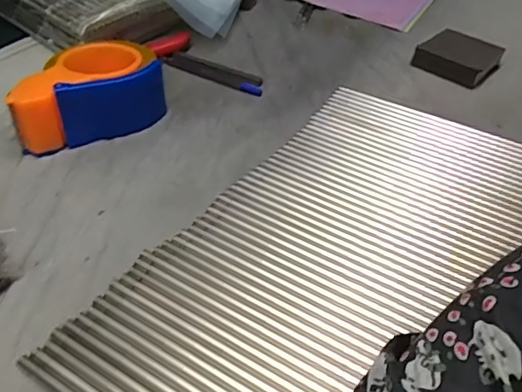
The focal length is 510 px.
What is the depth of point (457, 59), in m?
0.57
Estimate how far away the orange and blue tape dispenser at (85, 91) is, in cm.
49.5
